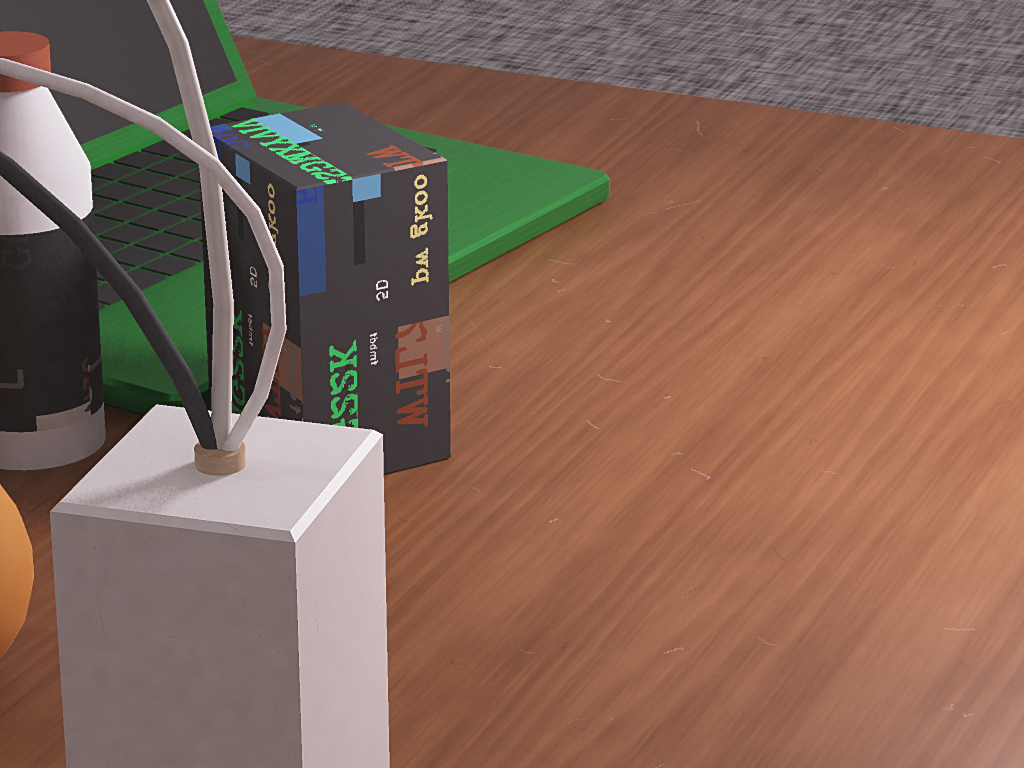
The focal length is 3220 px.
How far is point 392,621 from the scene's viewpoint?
1049 millimetres

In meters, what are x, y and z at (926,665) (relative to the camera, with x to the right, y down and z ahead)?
(0.131, 0.089, 1.020)

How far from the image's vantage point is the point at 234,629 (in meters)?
0.805

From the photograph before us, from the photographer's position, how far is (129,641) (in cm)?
81.6

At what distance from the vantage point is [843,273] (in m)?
1.339

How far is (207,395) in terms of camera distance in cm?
120.1

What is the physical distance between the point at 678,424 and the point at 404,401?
111 millimetres

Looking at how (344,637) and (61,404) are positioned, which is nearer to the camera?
(344,637)

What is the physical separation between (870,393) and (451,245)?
0.206m

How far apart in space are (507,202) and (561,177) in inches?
1.57

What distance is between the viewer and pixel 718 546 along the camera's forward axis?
110.0 centimetres

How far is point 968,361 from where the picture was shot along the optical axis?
1.251 m

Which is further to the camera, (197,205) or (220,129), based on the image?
(197,205)

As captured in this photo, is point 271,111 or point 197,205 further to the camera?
point 271,111

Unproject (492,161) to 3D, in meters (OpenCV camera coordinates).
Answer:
(-0.009, -0.099, 1.432)

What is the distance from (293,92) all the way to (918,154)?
0.308 m

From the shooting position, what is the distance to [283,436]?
0.845 metres

